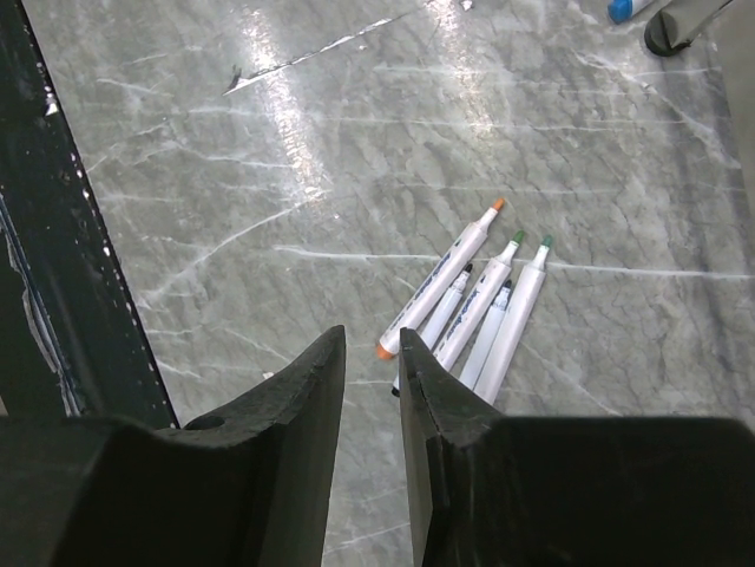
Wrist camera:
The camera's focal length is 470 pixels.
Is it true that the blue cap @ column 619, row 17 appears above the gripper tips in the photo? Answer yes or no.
Yes.
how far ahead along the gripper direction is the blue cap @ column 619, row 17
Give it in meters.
Looks like 0.175 m.
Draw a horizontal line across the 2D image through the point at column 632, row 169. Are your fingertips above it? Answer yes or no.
No.
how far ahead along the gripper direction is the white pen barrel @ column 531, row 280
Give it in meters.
Looks like 0.080 m.
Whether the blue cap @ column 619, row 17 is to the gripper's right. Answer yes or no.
Yes
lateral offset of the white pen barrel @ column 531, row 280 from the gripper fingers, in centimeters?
About 8.3 cm to the right.
